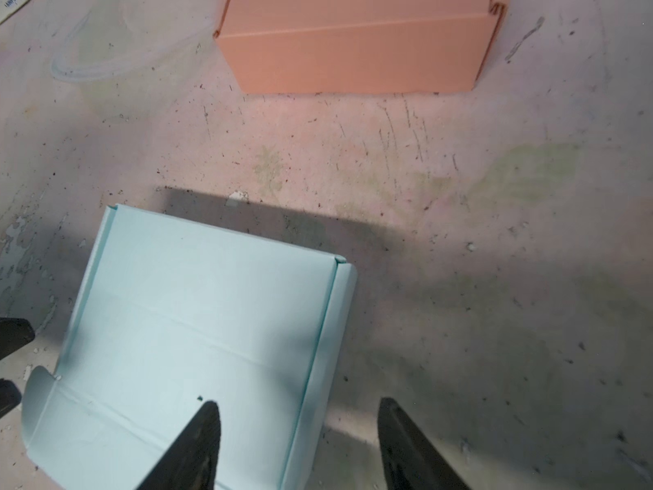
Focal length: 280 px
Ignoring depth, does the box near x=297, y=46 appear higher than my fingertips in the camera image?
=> yes
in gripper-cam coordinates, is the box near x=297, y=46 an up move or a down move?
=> up
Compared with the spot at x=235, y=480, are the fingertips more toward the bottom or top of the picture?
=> top
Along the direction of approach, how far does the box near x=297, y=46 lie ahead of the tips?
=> about 5.1 inches
